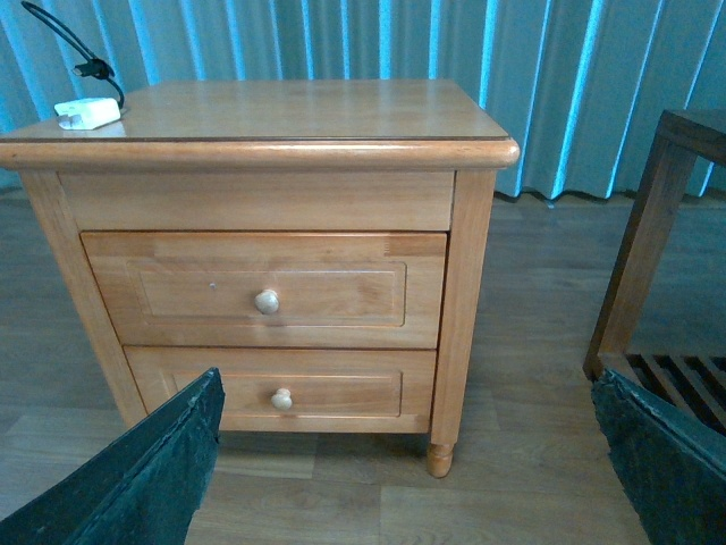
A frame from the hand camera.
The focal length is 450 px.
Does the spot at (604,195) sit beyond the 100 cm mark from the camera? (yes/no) yes
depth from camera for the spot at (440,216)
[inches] 17 in
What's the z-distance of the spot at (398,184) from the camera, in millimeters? 413 mm
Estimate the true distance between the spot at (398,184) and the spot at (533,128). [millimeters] 1157 mm
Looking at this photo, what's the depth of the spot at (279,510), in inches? 24 in
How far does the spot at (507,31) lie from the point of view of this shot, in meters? 1.24 m
